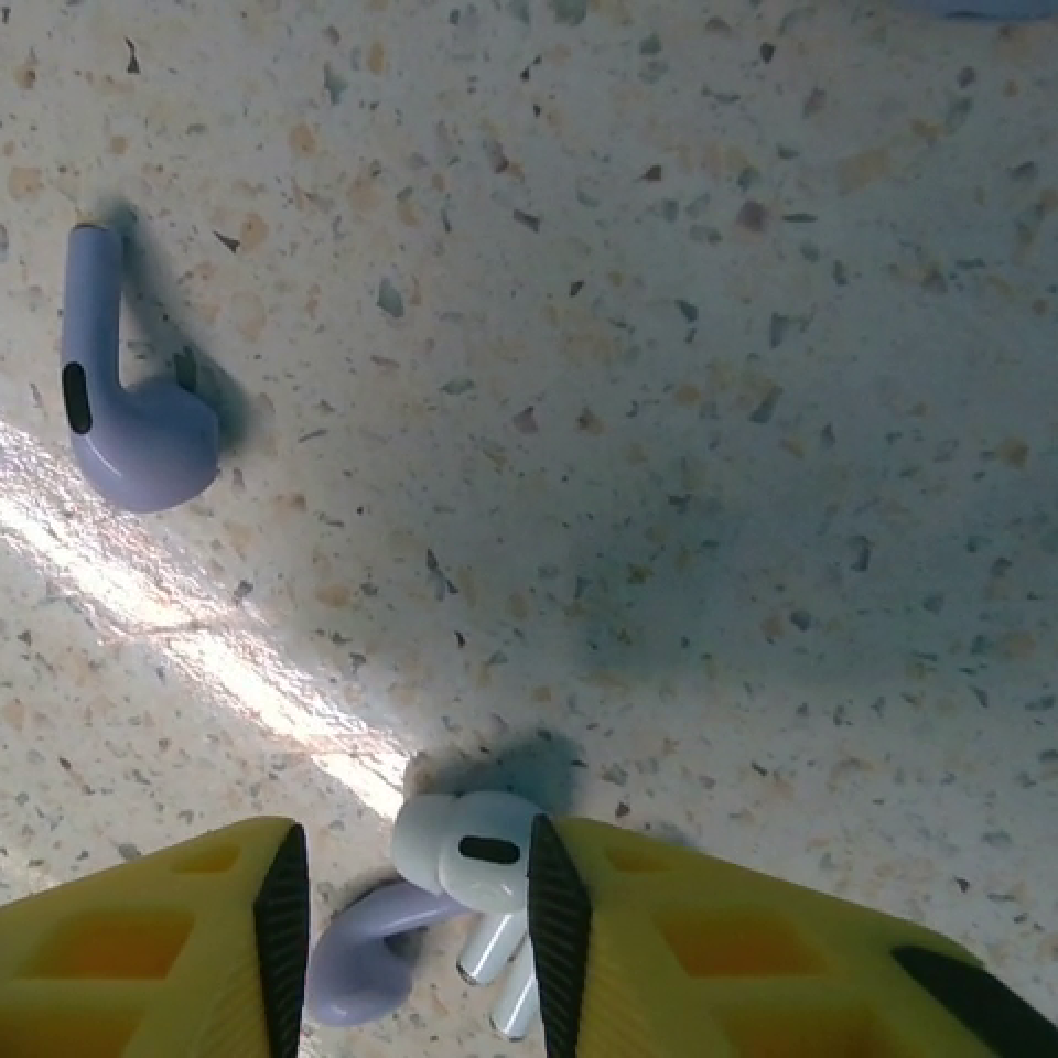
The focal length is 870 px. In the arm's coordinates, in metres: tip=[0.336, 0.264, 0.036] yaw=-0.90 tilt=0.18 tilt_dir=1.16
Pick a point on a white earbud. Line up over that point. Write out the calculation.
White earbud: at (468, 849)
Going straight down, the gripper lands at: (432, 735)
Offset right in the image ≈ 0.005 m
Offset up in the image ≈ -0.010 m
Image right, in the arm's axes = (cos(yaw), sin(yaw)) = (cos(-0.90), sin(-0.90)) = (0.622, -0.783)
Image up, in the arm's axes = (-sin(yaw), cos(yaw)) = (0.783, 0.622)
Move = offset right * image right + offset up * image up = 0.005 * (0.622, -0.783) + (-0.010) * (0.783, 0.622) = (-0.005, -0.010) m
Target = tip + move = (0.336, 0.264) + (-0.005, -0.010) = (0.331, 0.254) m
Distance to move = sqrt((-0.005)^2 + (-0.010)^2) = 0.011 m
Already lined up (within 0.02 m)? 0.011 < 0.02, so yes
